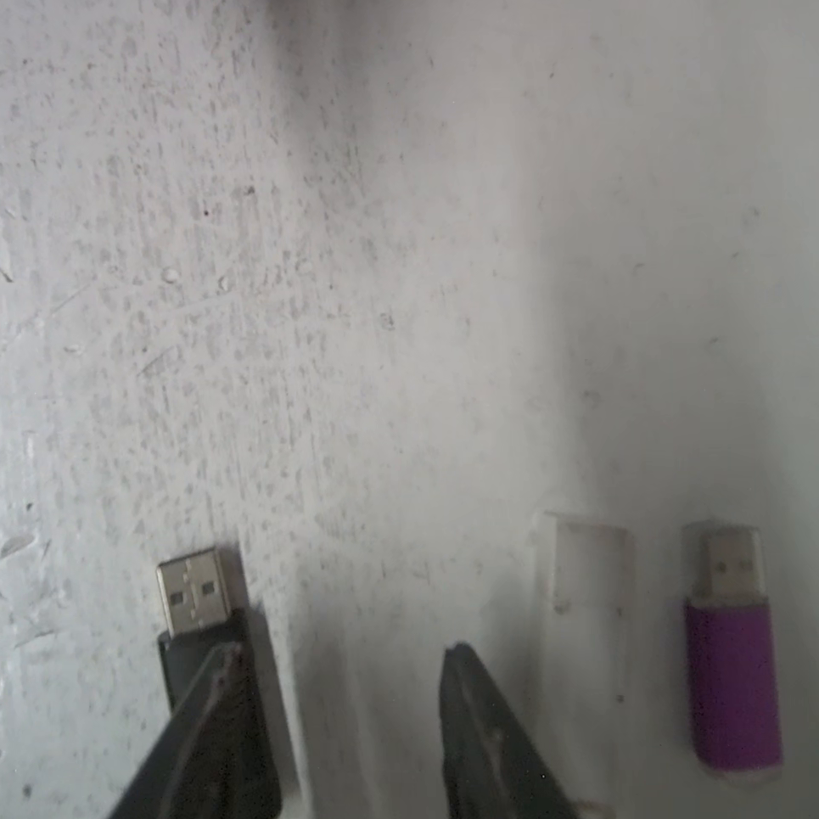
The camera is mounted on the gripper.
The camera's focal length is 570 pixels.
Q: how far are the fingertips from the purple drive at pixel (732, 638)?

8.9 centimeters.

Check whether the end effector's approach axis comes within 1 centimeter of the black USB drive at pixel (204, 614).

No.

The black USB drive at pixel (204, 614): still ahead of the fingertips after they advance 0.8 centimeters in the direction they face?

Yes.

